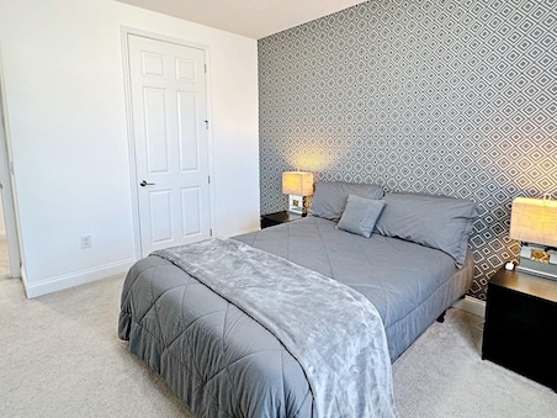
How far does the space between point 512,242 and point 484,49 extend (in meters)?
1.41

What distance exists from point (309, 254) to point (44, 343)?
6.05 ft

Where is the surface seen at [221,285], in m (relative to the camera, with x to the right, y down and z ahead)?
(-0.28, 0.38, 1.75)

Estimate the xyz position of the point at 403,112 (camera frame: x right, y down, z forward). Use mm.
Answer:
(1107, -849, 2664)

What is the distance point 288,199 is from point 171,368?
243 centimetres

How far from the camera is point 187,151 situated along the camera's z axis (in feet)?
12.4

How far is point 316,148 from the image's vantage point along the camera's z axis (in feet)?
11.6

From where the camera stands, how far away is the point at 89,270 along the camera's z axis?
3360mm

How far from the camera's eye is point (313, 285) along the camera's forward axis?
1672 millimetres

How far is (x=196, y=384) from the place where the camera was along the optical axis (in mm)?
1587

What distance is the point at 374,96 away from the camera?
2.86 metres

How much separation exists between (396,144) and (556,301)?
1.62 metres

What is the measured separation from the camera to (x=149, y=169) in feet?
11.6

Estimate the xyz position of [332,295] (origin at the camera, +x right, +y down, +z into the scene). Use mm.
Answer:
(267, 402, 1568)

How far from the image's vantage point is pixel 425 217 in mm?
2301

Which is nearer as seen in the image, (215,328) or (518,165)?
(215,328)

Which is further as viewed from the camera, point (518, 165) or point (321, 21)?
point (321, 21)

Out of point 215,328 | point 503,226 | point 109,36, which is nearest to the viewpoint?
point 215,328

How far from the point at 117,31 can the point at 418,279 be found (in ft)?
11.1

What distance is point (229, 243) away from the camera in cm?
233

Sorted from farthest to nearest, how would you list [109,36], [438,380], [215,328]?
[109,36] > [438,380] > [215,328]

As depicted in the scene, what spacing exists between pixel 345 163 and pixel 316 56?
121 cm

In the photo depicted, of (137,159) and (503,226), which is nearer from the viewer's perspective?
(503,226)
